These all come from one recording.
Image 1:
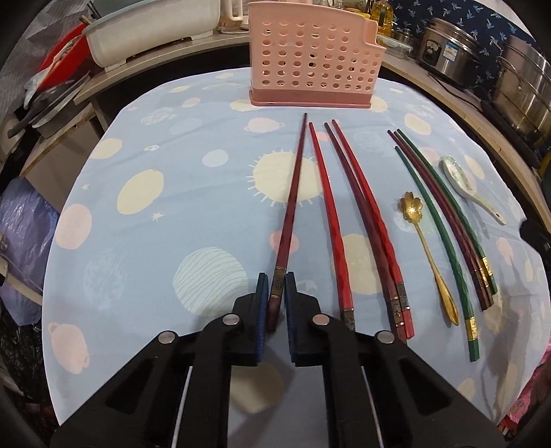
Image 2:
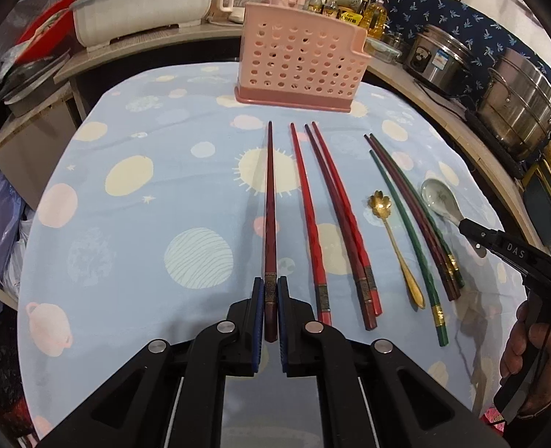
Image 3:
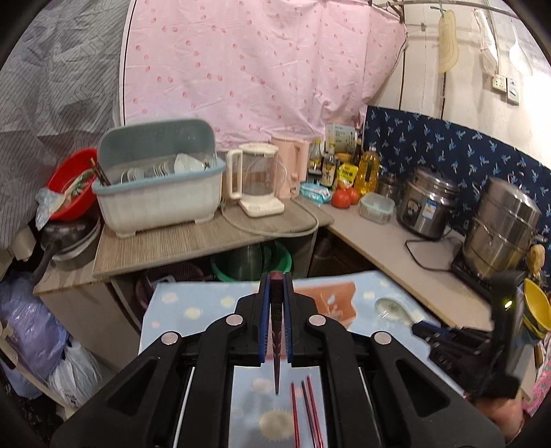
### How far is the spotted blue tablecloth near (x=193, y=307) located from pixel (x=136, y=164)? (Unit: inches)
21.6

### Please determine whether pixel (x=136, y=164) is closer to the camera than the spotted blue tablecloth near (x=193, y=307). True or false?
false

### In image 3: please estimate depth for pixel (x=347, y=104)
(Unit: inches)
40.1

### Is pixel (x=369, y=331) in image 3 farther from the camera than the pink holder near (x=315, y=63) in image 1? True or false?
true

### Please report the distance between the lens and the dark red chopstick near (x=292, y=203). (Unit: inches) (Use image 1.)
6.3

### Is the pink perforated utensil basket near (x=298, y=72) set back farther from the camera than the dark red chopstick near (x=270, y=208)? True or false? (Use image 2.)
true

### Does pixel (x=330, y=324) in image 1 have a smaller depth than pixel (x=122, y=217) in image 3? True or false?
true

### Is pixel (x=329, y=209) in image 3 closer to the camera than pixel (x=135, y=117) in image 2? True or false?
false

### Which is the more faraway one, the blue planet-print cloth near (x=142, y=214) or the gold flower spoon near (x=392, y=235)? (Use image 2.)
gold flower spoon

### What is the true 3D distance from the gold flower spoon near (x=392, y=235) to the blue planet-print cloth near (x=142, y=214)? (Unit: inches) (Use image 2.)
8.8

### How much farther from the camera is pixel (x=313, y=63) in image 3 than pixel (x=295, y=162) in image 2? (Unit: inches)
23.1

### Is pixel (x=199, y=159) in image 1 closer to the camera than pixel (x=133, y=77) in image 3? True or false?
true

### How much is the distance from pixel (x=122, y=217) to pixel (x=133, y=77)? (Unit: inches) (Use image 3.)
19.4

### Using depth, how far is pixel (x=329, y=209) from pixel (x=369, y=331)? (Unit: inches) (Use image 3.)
22.2

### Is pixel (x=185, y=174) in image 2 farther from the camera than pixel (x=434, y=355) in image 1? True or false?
true

